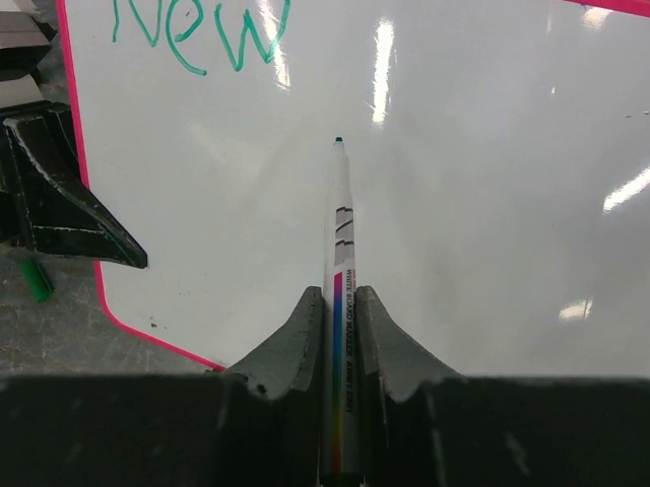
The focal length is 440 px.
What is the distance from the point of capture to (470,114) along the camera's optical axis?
8.10 inches

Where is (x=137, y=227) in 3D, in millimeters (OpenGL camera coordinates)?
(-134, 11, -321)

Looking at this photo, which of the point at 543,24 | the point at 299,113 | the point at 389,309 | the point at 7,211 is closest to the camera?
the point at 543,24

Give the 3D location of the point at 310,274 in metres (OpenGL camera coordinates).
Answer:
(-0.009, -0.020, -0.282)

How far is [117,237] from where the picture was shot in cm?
32.4

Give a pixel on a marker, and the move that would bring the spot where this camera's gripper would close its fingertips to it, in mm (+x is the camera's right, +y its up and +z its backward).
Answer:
(339, 218), offset (-1, 26, 4)

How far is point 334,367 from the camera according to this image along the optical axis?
0.11 meters

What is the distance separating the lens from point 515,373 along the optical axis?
0.26 meters

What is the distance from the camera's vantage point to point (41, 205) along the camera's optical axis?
322 mm

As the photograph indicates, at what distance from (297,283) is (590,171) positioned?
0.18 m

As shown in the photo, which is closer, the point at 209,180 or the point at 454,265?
the point at 454,265

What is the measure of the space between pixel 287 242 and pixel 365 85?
0.11 m

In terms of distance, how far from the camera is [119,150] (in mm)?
295

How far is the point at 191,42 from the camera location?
244mm

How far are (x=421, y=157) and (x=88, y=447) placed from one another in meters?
0.21

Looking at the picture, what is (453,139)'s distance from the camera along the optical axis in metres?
0.21

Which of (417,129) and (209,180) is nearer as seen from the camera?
(417,129)

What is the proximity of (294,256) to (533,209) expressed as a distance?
14.2 centimetres
